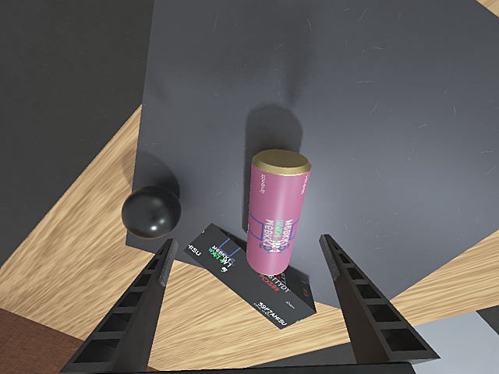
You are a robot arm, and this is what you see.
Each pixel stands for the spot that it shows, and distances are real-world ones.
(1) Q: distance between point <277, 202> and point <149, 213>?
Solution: 4.7 in.
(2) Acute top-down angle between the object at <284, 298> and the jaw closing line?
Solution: 42 degrees.
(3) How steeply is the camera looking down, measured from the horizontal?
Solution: 60 degrees.
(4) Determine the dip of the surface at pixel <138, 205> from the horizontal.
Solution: 51 degrees.
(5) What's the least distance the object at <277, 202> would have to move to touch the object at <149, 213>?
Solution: 2.9 in.
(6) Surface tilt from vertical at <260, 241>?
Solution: 61 degrees.
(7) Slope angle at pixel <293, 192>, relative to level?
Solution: 21 degrees.
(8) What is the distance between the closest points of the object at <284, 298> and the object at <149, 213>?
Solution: 1.7 in.
